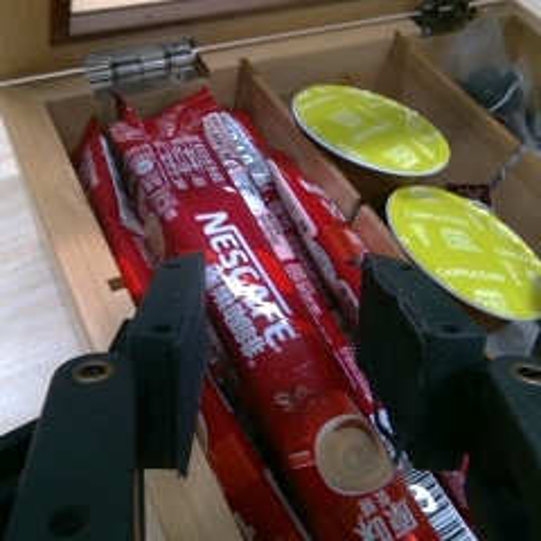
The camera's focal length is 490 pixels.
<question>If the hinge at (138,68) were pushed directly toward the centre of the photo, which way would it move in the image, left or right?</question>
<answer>Right</answer>
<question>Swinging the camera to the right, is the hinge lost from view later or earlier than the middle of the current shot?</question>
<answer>Earlier</answer>
